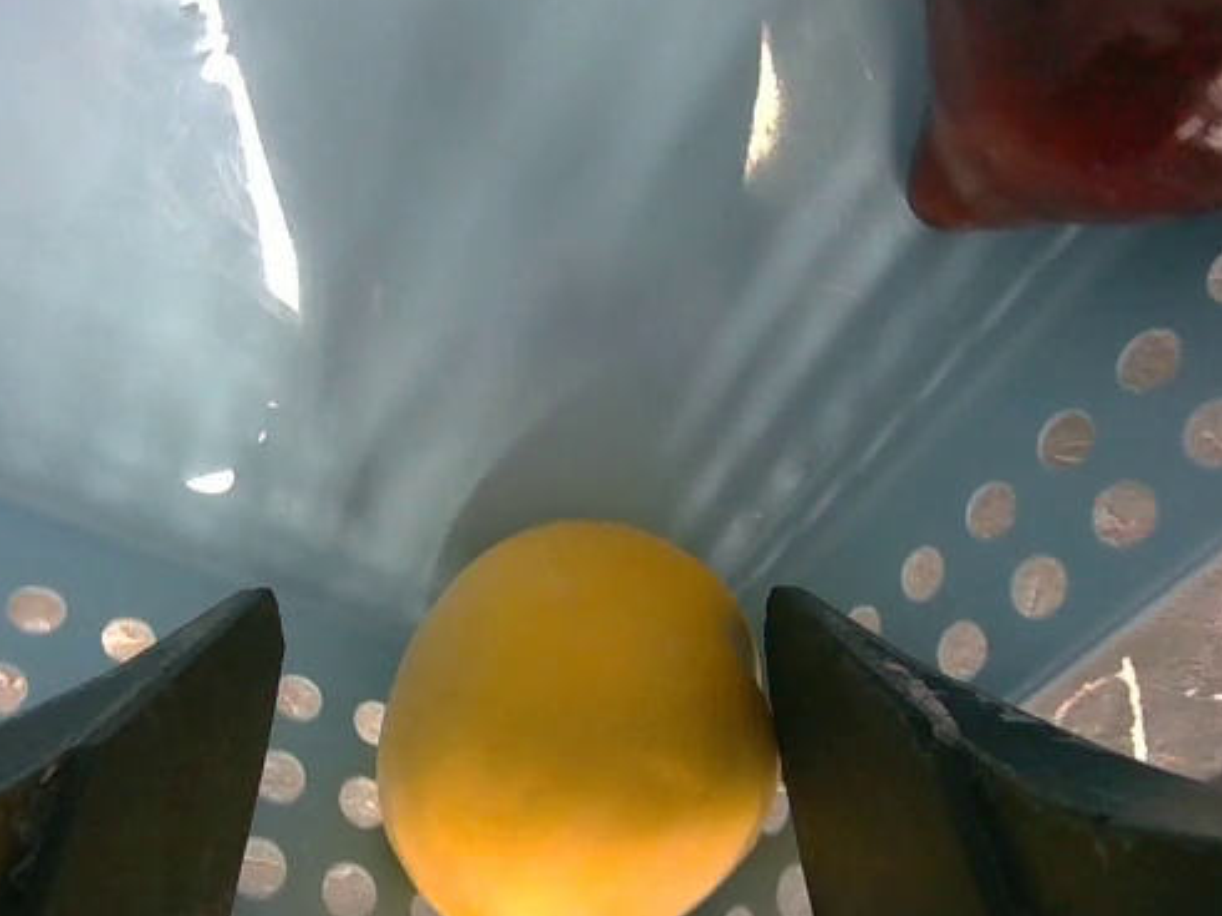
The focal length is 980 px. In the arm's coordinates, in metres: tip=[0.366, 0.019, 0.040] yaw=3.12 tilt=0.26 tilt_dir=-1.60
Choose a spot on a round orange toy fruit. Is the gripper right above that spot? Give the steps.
Round orange toy fruit: pixel (581, 752)
Where the gripper would land: (517, 601)
Gap right in the image ≈ 0.009 m
Gap up in the image ≈ 0.001 m
Image right, in the arm's axes = (cos(yaw), sin(yaw)) = (cos(3.12), sin(3.12)) = (-1.000, 0.022)
Image up, in the arm's axes = (-sin(yaw), cos(yaw)) = (-0.022, -1.000)
Move = gap right × image right + gap up × image up = 0.009 × (-1.000, 0.022) + 0.001 × (-0.022, -1.000) = (-0.009, -0.001) m
Target = tip + move = (0.366, 0.019) + (-0.009, -0.001) = (0.357, 0.018) m
Distance to move = √((-0.009)² + (-0.001)²) = 0.009 m
Lined up (within 0.02 m)? 0.009 < 0.02, so yes
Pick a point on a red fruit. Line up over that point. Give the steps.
Red fruit: pixel (1123, 23)
Where the gripper would land: (517, 601)
Gap right in the image ≈ 0.057 m
Gap up in the image ≈ 0.085 m
Image right, in the arm's axes = (cos(yaw), sin(yaw)) = (cos(3.12), sin(3.12)) = (-1.000, 0.022)
Image up, in the arm's axes = (-sin(yaw), cos(yaw)) = (-0.022, -1.000)
Move = gap right × image right + gap up × image up = 0.057 × (-1.000, 0.022) + 0.085 × (-0.022, -1.000) = (-0.059, -0.084) m
Target = tip + move = (0.366, 0.019) + (-0.059, -0.084) = (0.307, -0.065) m
Distance to move = √((-0.059)² + (-0.084)²) = 0.103 m
Lined up to begin with (within 0.02 m)? 0.103 ≥ 0.02, so no
